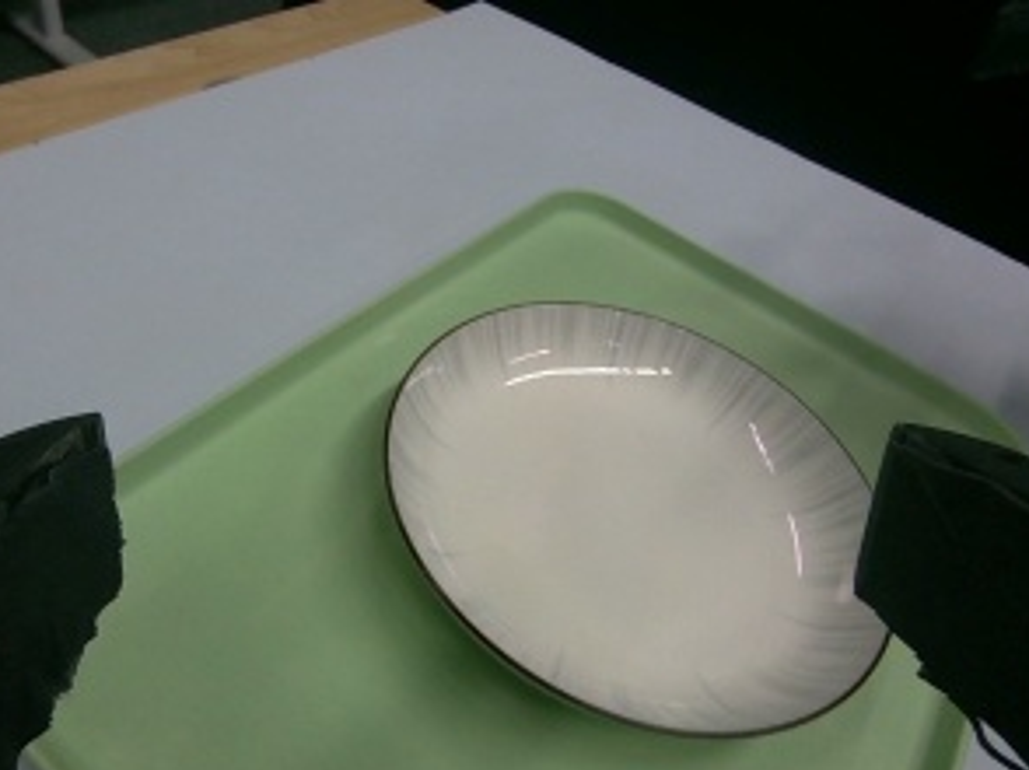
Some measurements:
Would it be wrong to say the part of the tray at pixel (x=271, y=579) is in the left half of the picture?
=> no
To shove the tray at pixel (x=271, y=579) toward the middle of the image, which side of it do you press on, left or right?
=> left
